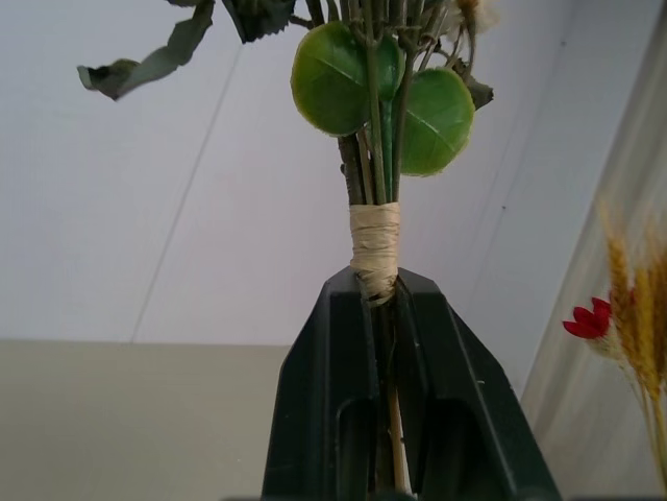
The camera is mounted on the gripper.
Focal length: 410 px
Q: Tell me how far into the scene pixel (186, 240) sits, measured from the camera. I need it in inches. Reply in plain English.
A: Relative to the camera, pixel (186, 240) sits at a depth of 23.9 inches.
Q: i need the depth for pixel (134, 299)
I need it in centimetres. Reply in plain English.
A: Pixel (134, 299) lies at roughly 57.7 centimetres from the camera.
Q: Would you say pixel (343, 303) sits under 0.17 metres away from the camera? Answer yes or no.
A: yes
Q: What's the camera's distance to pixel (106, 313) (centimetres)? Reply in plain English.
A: Seen from the camera, pixel (106, 313) lies at a depth of 55.3 centimetres.
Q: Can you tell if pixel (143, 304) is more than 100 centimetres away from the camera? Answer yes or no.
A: no
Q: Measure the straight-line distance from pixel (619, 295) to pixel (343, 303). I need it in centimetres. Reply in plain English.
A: From pixel (619, 295) to pixel (343, 303) it is 22.4 centimetres.
